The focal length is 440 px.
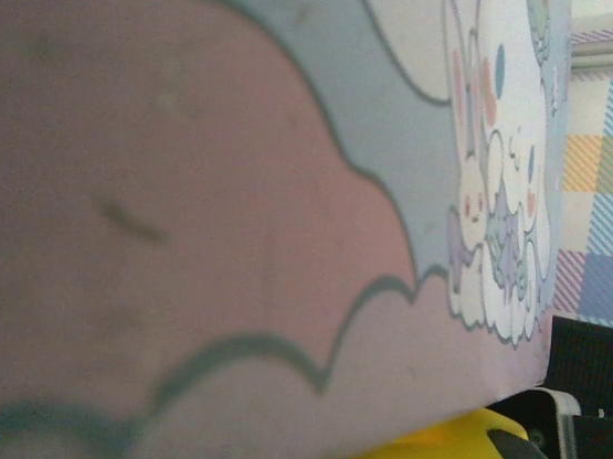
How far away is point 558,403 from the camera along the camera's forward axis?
0.613 ft

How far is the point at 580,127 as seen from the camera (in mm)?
642

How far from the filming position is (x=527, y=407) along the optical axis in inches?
7.79

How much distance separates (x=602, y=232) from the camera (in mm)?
602

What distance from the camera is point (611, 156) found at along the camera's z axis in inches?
24.15

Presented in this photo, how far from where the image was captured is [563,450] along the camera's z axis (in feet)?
0.592

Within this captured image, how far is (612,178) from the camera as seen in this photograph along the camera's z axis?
60.8cm

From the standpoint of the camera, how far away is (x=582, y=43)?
2.046ft

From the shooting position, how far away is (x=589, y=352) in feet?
1.385
